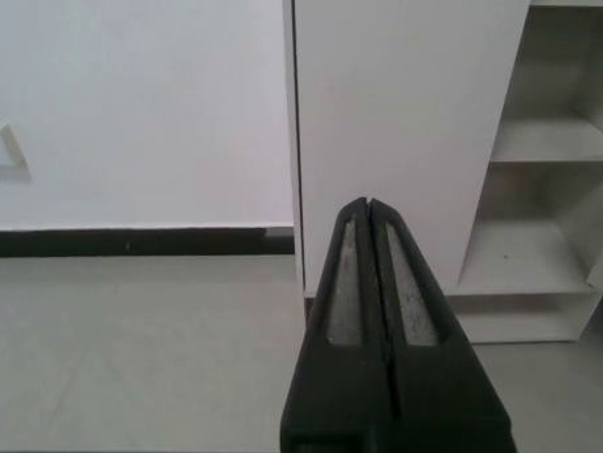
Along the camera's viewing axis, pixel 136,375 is 0.637 m out.
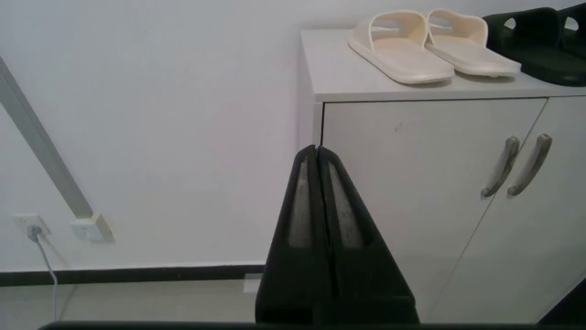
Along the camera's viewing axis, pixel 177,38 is 0.469 m out.
